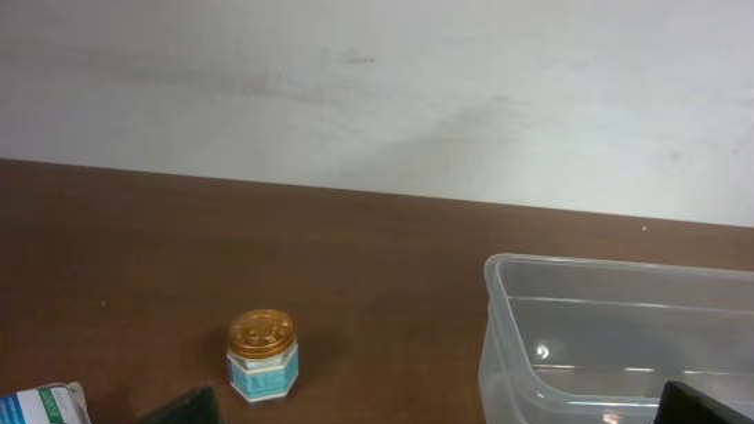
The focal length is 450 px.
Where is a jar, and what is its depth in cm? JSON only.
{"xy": [263, 343], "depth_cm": 27.6}
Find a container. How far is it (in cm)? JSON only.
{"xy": [605, 329], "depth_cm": 35.0}
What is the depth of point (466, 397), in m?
0.325
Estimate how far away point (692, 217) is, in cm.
69.8
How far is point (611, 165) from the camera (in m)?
0.641
